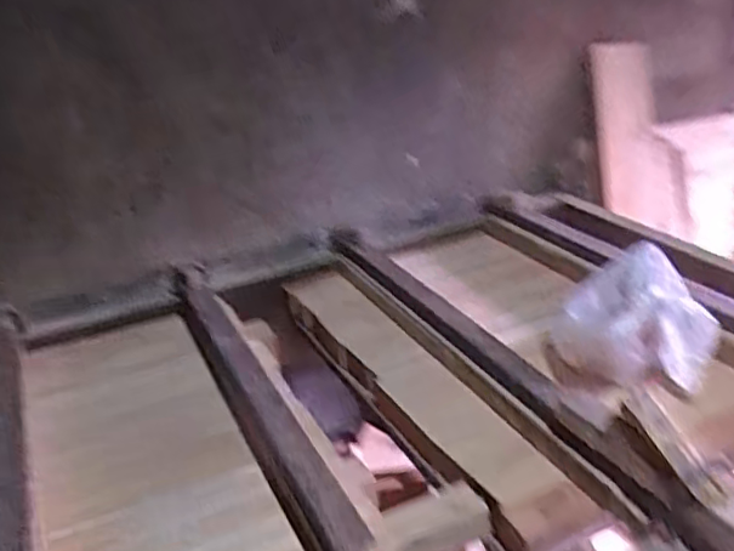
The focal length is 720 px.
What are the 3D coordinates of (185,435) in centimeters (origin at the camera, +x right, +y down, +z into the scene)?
(-30.2, 26.5, 118.8)

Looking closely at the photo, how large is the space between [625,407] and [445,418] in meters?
0.438

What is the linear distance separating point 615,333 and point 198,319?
79.2 cm

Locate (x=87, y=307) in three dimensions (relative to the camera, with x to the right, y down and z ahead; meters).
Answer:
(-0.648, 0.075, 1.664)

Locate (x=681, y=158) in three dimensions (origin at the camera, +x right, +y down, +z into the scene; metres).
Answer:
(0.943, -0.351, 2.144)

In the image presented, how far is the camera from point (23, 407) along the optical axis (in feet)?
4.025

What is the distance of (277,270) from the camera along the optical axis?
1771mm

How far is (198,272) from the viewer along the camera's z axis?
168.1 centimetres

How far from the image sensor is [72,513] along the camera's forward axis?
102.7 centimetres

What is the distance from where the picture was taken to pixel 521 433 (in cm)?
110.6

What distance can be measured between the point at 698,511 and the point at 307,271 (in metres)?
1.090

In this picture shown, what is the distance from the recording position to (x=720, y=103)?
93.83 inches

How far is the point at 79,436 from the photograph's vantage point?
47.81 inches

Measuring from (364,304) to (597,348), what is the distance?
56.3 centimetres

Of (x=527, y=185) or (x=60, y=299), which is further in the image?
(x=527, y=185)

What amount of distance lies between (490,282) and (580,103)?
0.654 m

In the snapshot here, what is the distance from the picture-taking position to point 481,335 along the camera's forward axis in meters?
1.241

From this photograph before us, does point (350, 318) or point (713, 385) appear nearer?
point (713, 385)

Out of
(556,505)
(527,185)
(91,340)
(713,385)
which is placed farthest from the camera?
(527,185)

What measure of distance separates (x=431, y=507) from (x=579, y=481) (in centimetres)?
20.7

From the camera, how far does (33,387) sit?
1.361 metres

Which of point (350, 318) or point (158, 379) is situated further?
point (350, 318)

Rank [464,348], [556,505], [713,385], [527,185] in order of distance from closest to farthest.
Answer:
[556,505] < [713,385] < [464,348] < [527,185]
